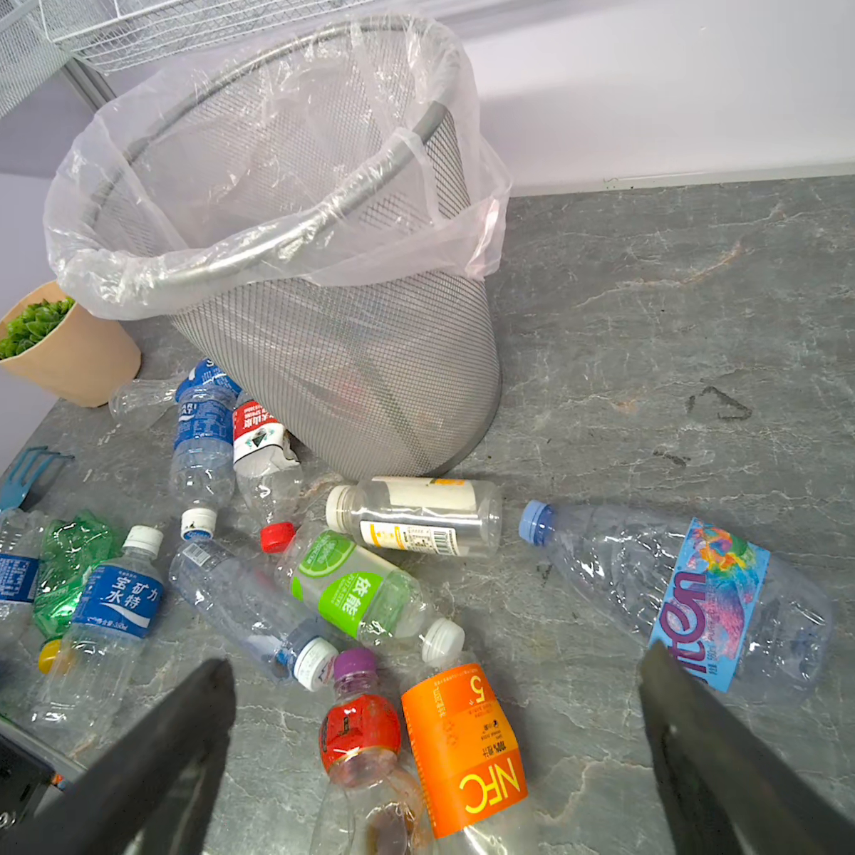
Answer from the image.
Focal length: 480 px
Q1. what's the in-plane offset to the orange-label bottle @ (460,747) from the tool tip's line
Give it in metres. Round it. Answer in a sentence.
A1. Along its own axes, the gripper should go toward the orange-label bottle @ (460,747) by 0.02 meters right and 0.22 meters down.

